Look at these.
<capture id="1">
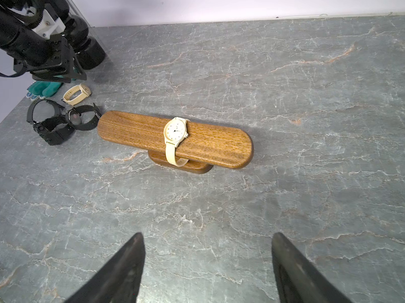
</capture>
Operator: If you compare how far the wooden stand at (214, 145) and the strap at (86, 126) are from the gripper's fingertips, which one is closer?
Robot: wooden stand
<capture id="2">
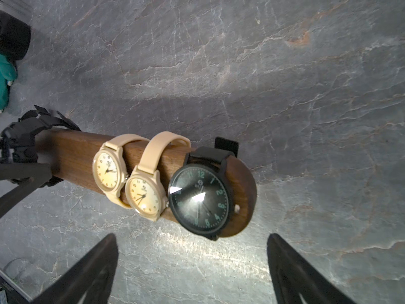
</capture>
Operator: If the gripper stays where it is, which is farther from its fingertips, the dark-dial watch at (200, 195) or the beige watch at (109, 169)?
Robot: beige watch
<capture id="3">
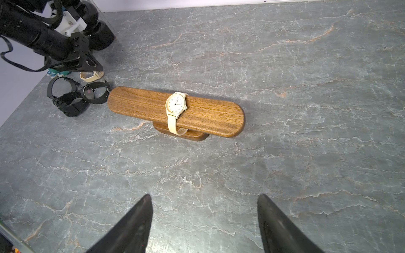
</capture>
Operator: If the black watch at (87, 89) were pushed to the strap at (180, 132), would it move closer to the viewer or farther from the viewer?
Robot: closer
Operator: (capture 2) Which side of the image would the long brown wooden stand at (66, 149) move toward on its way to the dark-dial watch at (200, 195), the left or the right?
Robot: right
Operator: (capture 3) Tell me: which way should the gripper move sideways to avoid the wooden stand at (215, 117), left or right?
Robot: left
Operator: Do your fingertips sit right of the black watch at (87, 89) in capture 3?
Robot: Yes.
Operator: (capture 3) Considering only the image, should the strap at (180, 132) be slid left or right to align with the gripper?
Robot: right
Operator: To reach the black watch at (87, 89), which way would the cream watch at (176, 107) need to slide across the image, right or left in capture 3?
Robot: left
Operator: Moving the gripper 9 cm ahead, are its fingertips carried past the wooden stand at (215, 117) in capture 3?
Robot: No.
